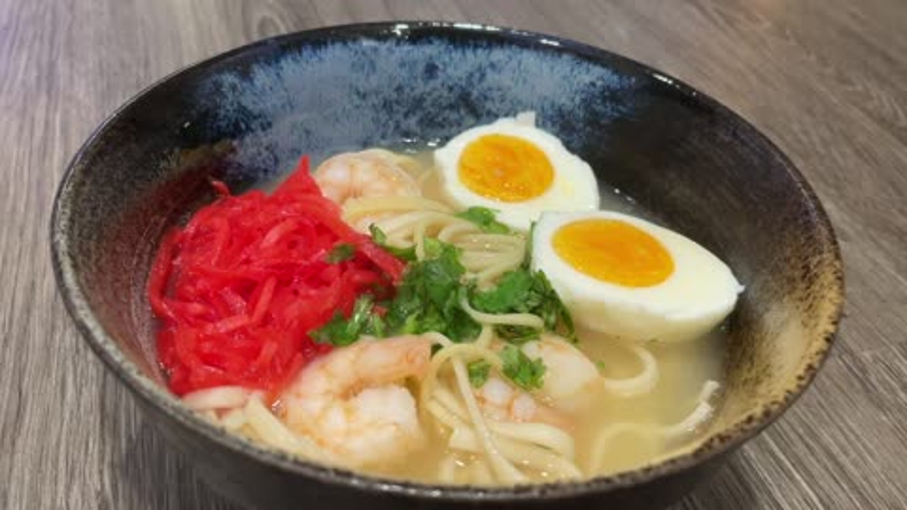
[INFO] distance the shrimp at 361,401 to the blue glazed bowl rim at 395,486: 6.4 centimetres
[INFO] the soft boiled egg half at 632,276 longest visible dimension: 5.9 centimetres
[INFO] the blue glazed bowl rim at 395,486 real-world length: 16.7 centimetres
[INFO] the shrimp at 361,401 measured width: 3.7 centimetres
